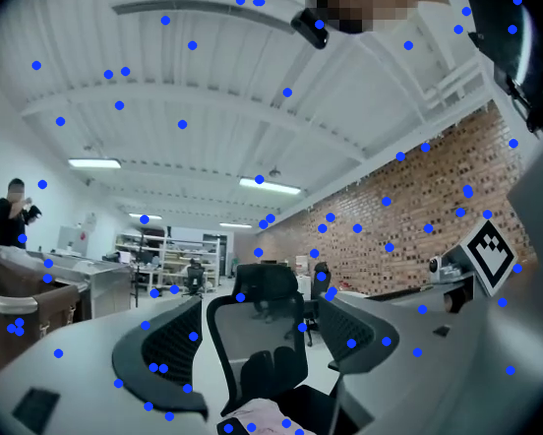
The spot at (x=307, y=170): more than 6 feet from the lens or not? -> Yes.
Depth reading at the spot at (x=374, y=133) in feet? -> Around 6.2 feet.
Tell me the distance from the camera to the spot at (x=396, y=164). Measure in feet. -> Around 5.8 feet.
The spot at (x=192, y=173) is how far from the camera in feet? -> Around 9.1 feet.
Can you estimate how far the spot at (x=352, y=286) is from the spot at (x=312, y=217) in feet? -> Around 5.7 feet.
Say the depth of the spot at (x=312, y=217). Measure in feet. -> Around 11.3 feet.
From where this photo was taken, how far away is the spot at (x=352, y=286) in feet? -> Around 7.2 feet.
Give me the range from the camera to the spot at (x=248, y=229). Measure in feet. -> Around 19.3 feet.
